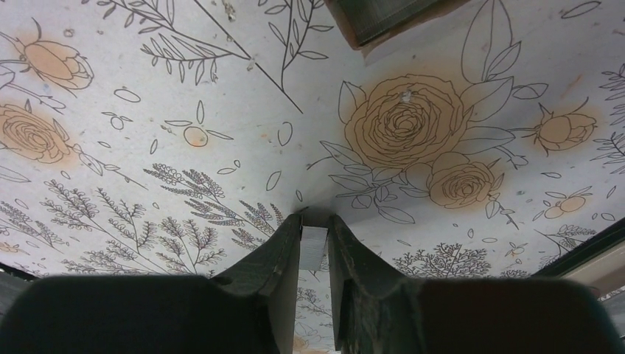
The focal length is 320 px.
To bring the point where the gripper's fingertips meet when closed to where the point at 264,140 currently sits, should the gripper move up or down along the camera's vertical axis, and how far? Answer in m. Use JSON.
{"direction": "up", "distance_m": 0.033}

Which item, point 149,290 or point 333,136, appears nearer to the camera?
point 149,290

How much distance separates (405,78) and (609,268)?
0.14m

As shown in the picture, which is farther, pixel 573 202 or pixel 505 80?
pixel 573 202

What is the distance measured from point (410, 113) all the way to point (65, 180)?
0.477ft

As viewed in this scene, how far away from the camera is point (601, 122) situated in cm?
10.9

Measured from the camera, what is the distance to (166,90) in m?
0.11

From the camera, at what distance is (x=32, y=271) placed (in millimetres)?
192

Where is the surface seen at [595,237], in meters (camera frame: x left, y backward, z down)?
(-0.136, -0.153, 0.028)

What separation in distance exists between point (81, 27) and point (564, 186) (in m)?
0.18

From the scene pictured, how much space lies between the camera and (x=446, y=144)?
0.388 feet

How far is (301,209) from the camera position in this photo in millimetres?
146

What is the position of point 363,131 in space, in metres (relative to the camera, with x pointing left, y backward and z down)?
(-0.017, -0.115, -0.018)

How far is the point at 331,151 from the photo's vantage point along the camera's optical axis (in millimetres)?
122

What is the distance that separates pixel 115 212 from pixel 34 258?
79 mm

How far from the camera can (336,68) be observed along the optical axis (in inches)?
3.90

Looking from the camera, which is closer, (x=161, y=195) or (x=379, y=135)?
(x=379, y=135)

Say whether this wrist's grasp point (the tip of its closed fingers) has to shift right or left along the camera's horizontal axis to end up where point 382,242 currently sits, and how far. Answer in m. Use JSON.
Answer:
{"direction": "right", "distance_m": 0.035}

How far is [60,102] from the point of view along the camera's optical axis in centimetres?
11.0

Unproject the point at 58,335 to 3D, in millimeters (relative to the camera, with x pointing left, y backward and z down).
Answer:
(24, -30, 15)

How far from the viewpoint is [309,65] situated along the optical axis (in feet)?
0.32

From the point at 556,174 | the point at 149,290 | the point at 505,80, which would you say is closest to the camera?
the point at 149,290

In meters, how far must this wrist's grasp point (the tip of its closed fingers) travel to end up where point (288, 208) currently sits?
0.01

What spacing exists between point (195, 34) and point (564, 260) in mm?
198

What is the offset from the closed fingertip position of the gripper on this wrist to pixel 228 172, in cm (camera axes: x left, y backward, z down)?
(3.5, 1.9, -2.2)

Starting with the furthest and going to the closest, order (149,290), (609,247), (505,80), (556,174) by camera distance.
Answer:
(609,247) → (556,174) → (505,80) → (149,290)
